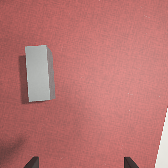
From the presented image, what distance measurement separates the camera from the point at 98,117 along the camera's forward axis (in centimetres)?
39.1

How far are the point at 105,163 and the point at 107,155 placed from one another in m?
0.020

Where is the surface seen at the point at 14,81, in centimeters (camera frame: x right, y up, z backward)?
(-17.3, 0.5, -39.1)

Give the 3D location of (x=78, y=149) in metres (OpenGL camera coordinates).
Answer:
(-0.013, -0.161, -0.387)

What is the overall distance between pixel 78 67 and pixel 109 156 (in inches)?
9.29

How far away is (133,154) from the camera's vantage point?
1.276 ft

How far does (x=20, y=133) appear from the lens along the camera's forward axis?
38.6cm

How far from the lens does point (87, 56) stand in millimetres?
396

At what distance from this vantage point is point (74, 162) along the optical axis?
0.386m

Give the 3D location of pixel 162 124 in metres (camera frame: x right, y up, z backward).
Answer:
(0.199, -0.102, -0.393)

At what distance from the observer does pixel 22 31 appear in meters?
0.395

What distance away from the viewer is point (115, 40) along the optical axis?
0.398m

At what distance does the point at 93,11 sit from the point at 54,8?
3.98 inches

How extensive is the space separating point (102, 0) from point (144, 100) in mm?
276

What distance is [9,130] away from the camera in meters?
0.386

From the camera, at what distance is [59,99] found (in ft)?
1.282
